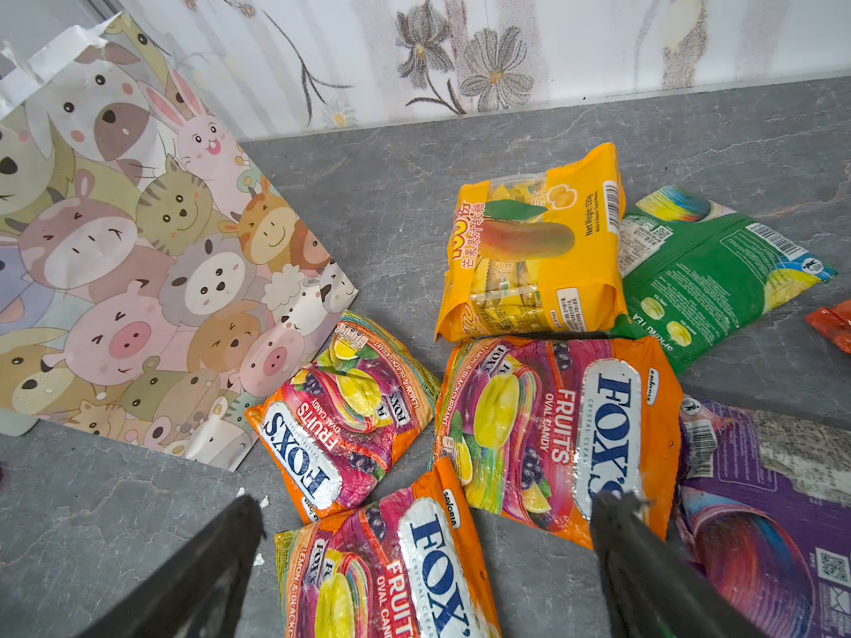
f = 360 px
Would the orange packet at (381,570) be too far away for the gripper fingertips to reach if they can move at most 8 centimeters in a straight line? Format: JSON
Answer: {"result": true}
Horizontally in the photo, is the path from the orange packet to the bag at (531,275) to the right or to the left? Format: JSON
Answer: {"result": "right"}
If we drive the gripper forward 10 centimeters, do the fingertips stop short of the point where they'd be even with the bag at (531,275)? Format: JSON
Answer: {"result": true}
